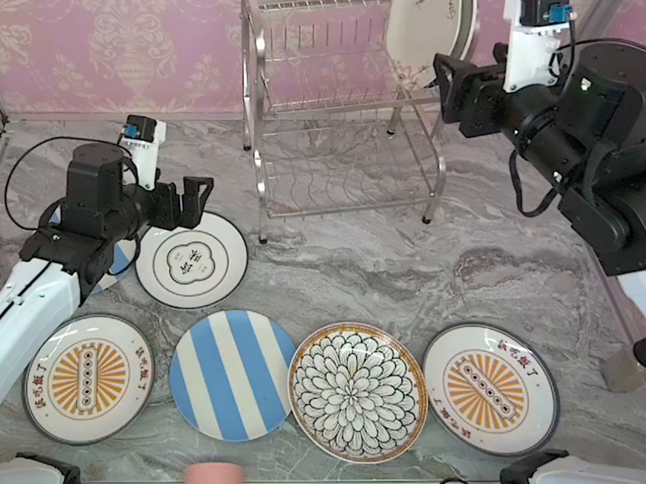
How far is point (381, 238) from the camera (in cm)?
104.0
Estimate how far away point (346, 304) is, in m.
0.961
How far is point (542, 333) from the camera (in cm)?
92.7
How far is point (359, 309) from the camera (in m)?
0.950
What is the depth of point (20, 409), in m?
0.843
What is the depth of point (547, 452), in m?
0.686
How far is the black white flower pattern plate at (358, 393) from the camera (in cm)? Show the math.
Edges: (358, 322), (358, 464)
Physical size ≈ 20.2 cm
Apparent size = 464 - 322 = 142 px
Focal length ≈ 570 px
Depth = focal length · physical size / apparent size = 570 · 20.2 / 142 = 81.1 cm
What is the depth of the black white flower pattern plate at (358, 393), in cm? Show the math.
Edges: (288, 393), (428, 393)
Physical size ≈ 20.5 cm
Apparent size = 428 - 288 = 140 px
Depth = focal length · physical size / apparent size = 570 · 20.5 / 140 = 83.5 cm
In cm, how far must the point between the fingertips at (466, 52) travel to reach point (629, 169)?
22.1
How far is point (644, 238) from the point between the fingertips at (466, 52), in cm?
28.4
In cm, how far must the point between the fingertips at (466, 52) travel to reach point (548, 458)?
48.3
